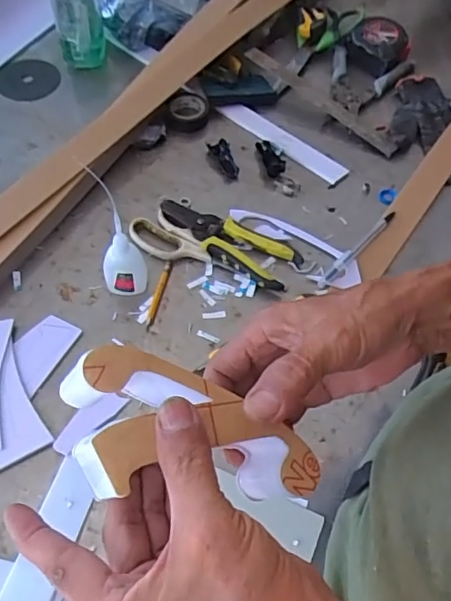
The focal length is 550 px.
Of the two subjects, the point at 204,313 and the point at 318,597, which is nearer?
the point at 318,597

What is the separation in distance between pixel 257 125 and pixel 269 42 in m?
0.187

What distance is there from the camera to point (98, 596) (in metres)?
0.233

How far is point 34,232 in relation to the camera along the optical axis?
612mm

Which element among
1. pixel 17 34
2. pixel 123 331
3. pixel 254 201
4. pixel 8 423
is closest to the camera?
pixel 8 423

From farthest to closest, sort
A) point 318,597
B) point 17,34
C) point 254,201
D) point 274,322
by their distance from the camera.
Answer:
1. point 17,34
2. point 254,201
3. point 274,322
4. point 318,597

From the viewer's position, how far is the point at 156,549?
272mm

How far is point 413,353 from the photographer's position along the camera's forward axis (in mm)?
330

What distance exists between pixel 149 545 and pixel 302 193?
51.0 cm

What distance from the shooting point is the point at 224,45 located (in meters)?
0.813

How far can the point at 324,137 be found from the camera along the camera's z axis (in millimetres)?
748

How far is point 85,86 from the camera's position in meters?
0.793

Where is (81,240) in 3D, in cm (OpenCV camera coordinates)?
(-16.6, -6.9, 63.2)

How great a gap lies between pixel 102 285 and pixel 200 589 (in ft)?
1.383

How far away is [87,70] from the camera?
0.798m

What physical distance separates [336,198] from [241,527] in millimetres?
532

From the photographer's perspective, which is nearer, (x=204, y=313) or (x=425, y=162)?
(x=204, y=313)

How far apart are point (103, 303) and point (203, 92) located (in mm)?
349

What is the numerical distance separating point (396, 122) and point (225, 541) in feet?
2.185

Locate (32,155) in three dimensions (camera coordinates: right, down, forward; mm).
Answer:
(-249, -187, 707)

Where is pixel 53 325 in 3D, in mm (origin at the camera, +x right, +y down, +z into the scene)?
(-178, 26, 563)

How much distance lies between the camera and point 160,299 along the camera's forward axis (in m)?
0.592

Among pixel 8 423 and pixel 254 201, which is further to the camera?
pixel 254 201
